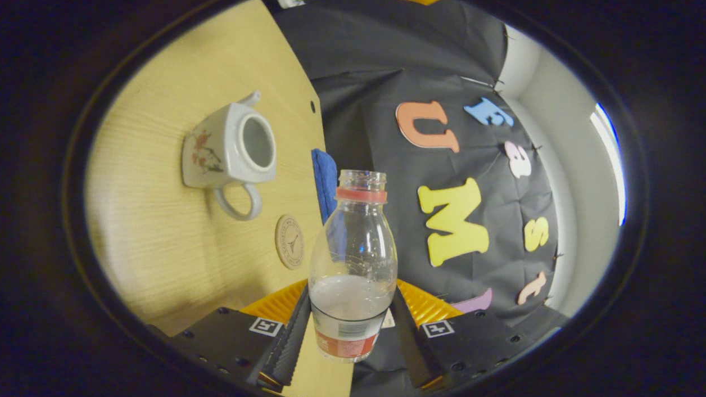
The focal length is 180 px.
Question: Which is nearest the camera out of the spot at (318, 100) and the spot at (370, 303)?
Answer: It looks like the spot at (370, 303) is nearer.

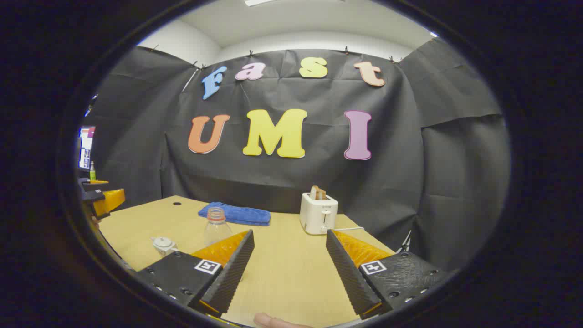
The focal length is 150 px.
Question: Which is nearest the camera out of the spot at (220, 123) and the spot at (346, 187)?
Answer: It looks like the spot at (346, 187) is nearer.

